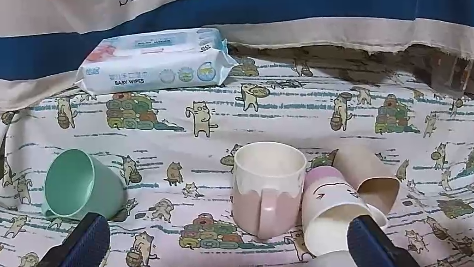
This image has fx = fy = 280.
An instruction says 'move ___ from the mint-green cup near [81, 185] to reach the tan cup near [367, 176]' in the camera's view. Which word would make it wrong, left or right? -> Left
To separate the upright pink mug from the mint-green cup near [81, 185] by inserting the gripper between them, on which side of the mint-green cup near [81, 185] does it enter in the image, right or left? -> Right
If the camera photo were rotated 180 degrees, which side of the upright pink mug would the tan cup near [367, 176] appear on: right or left? -> Left
